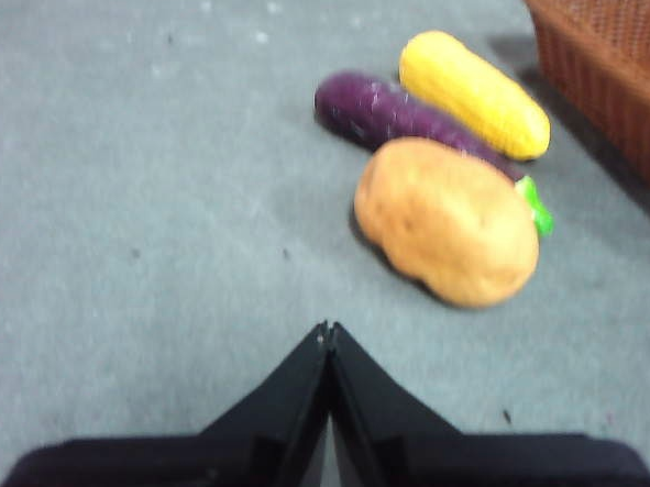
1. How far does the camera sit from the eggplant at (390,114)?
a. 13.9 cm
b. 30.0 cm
b.
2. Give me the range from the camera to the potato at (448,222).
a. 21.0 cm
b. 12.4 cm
a.
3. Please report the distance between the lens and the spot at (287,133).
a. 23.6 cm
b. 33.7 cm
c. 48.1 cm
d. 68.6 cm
b.
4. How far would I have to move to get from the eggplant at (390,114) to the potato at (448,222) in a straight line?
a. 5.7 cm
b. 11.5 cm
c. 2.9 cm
b.
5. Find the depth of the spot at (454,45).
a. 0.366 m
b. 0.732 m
a.
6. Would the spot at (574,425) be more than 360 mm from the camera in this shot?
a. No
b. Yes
a.
